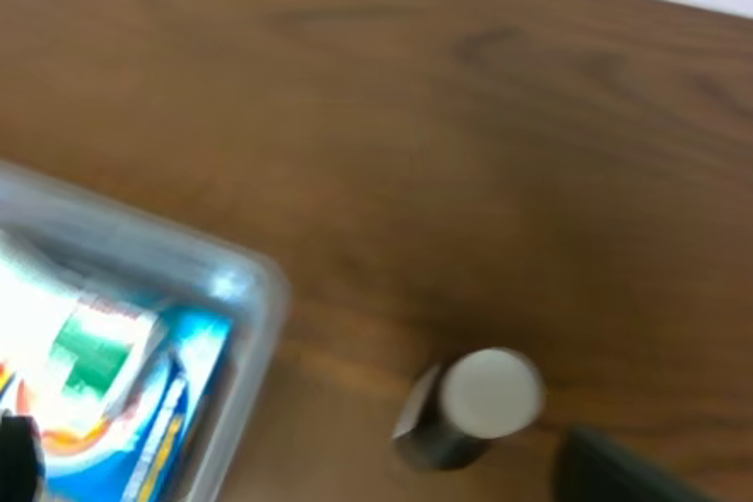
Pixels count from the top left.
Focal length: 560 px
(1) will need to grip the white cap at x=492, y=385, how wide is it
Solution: 3.6 cm
